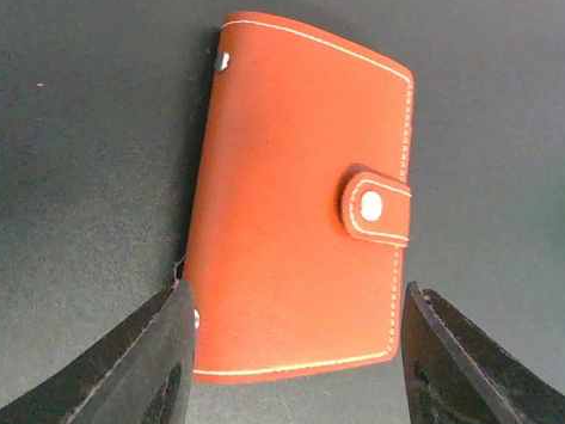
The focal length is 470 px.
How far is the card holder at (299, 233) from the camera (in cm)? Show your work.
Actual span ~ 10.6 cm
Edge pixels: (284, 377), (318, 28)
Apparent span = sqrt((318 - 284)**2 + (377 - 28)**2) = 351 px
Depth = focal length * actual span / apparent span = 470 * 10.6 / 351 = 14.2 cm
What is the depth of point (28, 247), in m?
0.115
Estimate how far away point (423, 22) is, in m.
0.216
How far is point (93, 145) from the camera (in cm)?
12.6
